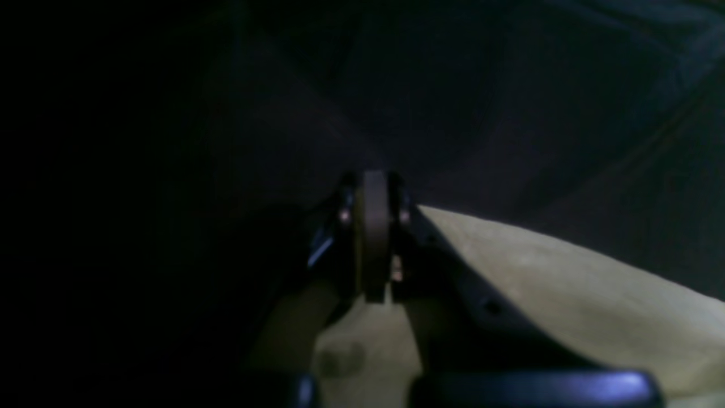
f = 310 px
1. If I'm looking through this camera, how far away is pixel column 591, row 125? Reply in plain English.
In this image, the depth of pixel column 591, row 125 is roughly 21.4 centimeters.
2. If I'm looking through this camera, how far away is pixel column 689, row 263? Reply in plain English.
In this image, the depth of pixel column 689, row 263 is roughly 21.7 centimeters.
3. If I'm looking through this camera, how far away is pixel column 208, row 210? Reply in plain English.
In this image, the depth of pixel column 208, row 210 is roughly 16.4 centimeters.
4. If I'm looking through this camera, how far away is pixel column 301, row 86? Reply in plain English.
In this image, the depth of pixel column 301, row 86 is roughly 18.1 centimeters.
5. If I'm looking through this camera, how far away is pixel column 690, row 18? Reply in plain English.
In this image, the depth of pixel column 690, row 18 is roughly 24.5 centimeters.
6. If I'm looking through this camera, how far away is pixel column 243, row 191? Reply in plain English.
In this image, the depth of pixel column 243, row 191 is roughly 16.8 centimeters.
7. Estimate depth: pixel column 456, row 80. Reply in plain English.
From where the picture was taken, pixel column 456, row 80 is about 19.9 centimeters away.
